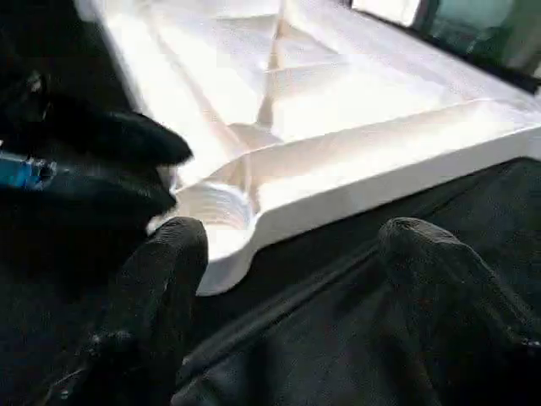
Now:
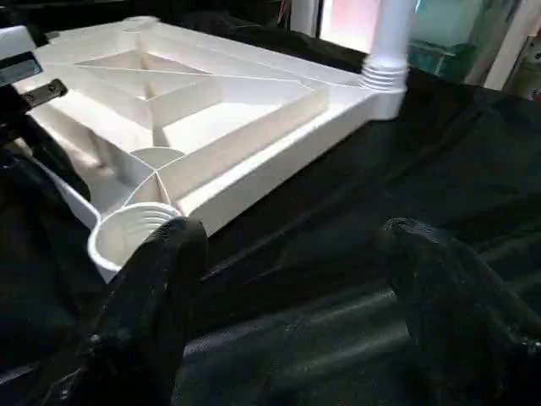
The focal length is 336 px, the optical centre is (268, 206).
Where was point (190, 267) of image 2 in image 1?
on the gripper
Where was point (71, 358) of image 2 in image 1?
on the gripper
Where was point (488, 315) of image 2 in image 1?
on the gripper
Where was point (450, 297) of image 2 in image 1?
on the gripper
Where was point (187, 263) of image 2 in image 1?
on the gripper
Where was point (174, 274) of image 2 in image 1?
on the gripper
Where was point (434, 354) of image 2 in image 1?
on the gripper
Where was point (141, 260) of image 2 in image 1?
on the gripper
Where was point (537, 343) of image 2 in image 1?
on the gripper
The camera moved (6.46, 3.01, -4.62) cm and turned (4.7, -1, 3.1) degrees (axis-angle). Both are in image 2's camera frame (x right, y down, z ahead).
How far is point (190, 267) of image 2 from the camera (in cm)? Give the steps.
In image 1: it moves with the camera, so can't triangulate
Estimated depth ≈ 8.1 cm
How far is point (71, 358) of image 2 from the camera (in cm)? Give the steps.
In image 1: it moves with the camera, so can't triangulate
Estimated depth ≈ 5.3 cm
